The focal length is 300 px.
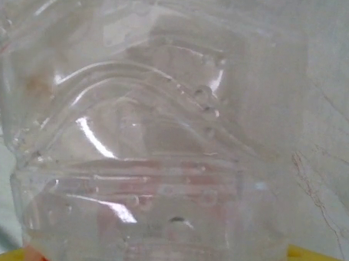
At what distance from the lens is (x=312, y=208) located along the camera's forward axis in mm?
151

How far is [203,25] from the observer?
15.4 cm

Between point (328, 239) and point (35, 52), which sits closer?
point (328, 239)

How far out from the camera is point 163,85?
0.517 feet

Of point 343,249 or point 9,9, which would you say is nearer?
point 343,249

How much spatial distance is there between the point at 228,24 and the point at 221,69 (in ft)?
0.073

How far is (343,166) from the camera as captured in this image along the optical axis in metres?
0.147

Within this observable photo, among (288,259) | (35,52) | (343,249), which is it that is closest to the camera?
(288,259)

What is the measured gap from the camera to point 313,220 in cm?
15.1

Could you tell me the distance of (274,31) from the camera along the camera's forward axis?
5.96 inches

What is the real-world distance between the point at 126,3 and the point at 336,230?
0.156 meters

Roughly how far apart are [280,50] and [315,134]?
0.144ft

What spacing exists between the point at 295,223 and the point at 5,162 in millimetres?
175

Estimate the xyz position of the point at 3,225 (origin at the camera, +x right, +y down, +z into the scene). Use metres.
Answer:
(-0.114, 0.063, 0.189)

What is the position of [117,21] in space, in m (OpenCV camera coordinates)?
(-0.031, -0.058, 0.162)

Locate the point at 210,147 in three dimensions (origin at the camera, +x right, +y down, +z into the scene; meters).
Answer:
(0.018, 0.009, 0.155)

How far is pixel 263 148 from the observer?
15.3 centimetres

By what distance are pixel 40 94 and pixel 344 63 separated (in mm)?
159

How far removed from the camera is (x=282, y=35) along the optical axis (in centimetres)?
15.1

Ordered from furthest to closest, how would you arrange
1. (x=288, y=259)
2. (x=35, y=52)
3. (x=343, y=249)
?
(x=35, y=52) > (x=343, y=249) > (x=288, y=259)

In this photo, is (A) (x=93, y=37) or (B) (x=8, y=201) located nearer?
(A) (x=93, y=37)

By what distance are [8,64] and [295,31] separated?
0.160m

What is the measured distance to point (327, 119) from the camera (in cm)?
14.8
